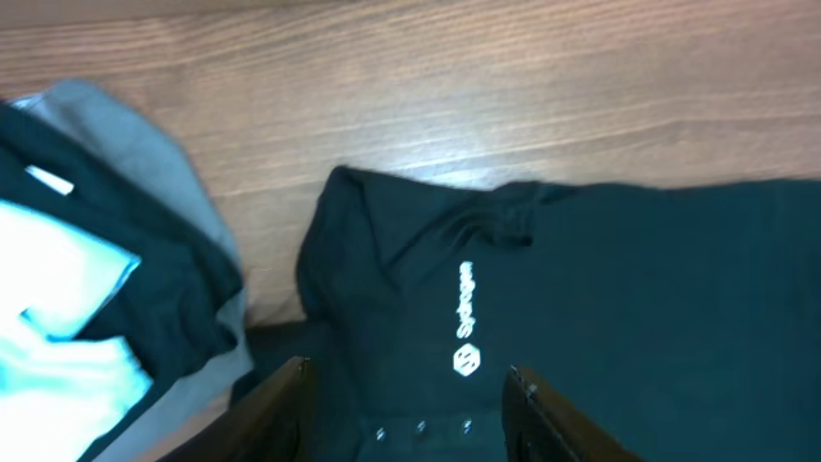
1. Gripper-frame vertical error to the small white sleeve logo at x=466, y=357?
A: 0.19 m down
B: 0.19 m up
A: 0.19 m down
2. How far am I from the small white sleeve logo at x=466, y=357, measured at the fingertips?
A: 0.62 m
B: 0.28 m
B: 0.28 m
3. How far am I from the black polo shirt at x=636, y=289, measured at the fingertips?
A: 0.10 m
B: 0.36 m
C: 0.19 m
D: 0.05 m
B: 0.36 m
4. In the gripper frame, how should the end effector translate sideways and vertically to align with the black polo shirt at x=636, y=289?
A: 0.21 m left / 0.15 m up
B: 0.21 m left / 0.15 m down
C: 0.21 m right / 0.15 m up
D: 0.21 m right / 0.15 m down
D: 0.21 m right / 0.15 m down
